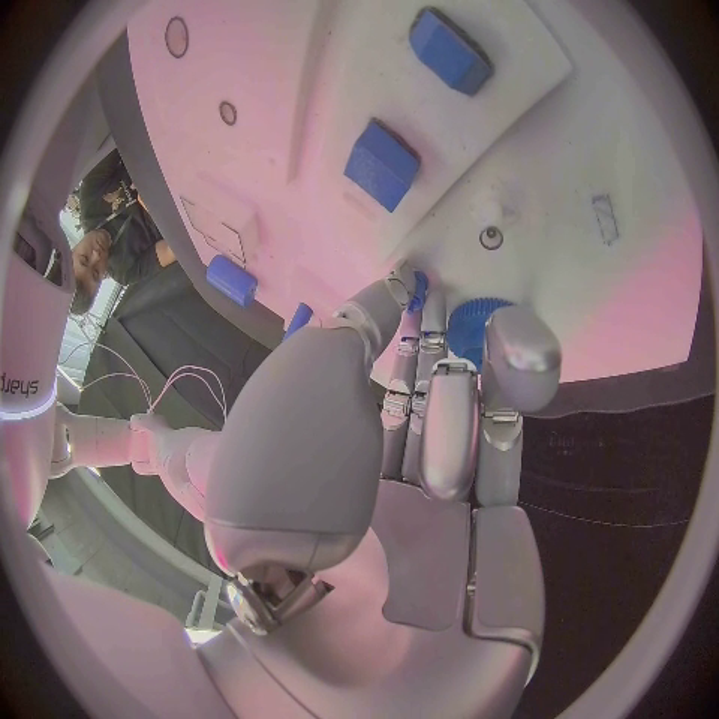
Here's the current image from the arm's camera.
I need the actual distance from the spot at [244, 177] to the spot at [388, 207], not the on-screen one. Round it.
About 11 cm
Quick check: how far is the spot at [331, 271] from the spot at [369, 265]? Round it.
About 4 cm
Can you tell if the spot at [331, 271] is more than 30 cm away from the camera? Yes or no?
No
